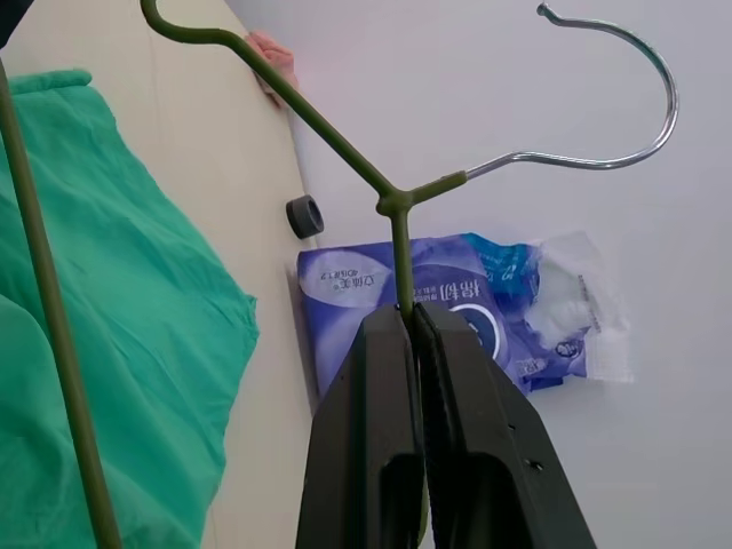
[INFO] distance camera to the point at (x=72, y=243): 0.26 m.
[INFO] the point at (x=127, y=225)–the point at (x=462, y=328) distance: 0.30 m.
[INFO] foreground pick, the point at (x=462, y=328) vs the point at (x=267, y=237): The point at (x=462, y=328).
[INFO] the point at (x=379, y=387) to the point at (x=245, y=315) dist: 0.35 m.
